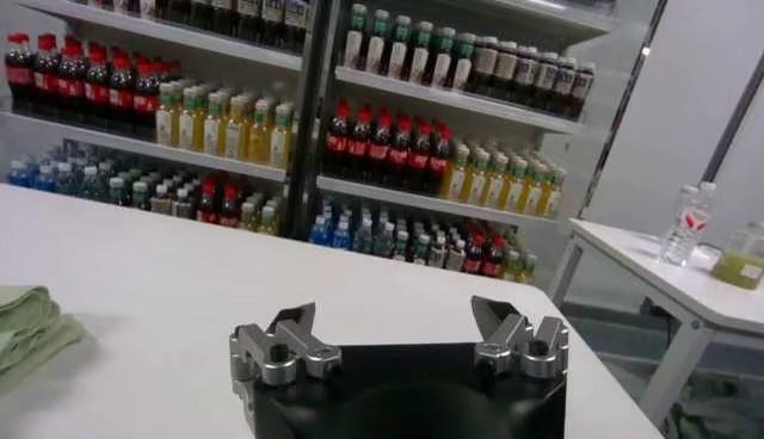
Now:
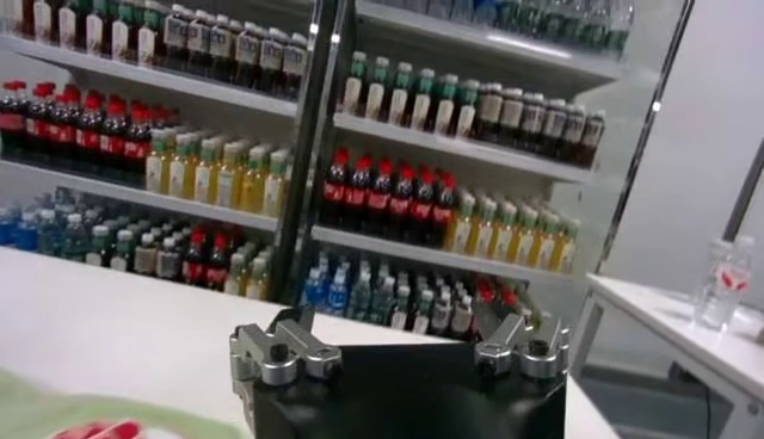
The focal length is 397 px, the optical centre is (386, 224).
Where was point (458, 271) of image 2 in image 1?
[453, 217]
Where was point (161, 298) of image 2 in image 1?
[211, 237]
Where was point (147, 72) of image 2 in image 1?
[149, 24]
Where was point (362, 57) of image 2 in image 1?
[362, 10]
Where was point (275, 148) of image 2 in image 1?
[279, 101]
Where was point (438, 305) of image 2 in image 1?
[434, 249]
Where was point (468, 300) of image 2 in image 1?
[461, 243]
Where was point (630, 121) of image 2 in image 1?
[618, 73]
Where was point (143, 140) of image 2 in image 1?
[152, 93]
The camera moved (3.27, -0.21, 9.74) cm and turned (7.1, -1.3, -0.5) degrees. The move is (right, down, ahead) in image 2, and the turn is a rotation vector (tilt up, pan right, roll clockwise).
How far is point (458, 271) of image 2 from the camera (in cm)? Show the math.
Same point in image 1: (453, 217)
Lens distortion: small
With the camera's turn undone = (453, 217) rotated by (-7.1, 1.3, 0.5) degrees = (463, 267)
Disparity in x = 463 - 458 = 5 px, too small to triangulate
Depth by eye ≈ 154.4 cm
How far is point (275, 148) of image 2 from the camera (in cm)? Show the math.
Same point in image 1: (279, 101)
Lens distortion: small
With the camera's turn undone = (279, 101) rotated by (-7.1, 1.3, 0.5) degrees = (292, 153)
Disparity in x = 292 - 275 = 17 px
Pixels from centre = 292 - 386 = -94 px
Depth = (focal length × move right - pixels from centre × move ahead) / disparity = (397 × 3.27 - (-94) × 9.74) / 17 = (1298.19 - (-915.56)) / 17 = 2213.75 / 17 = 130.2 cm
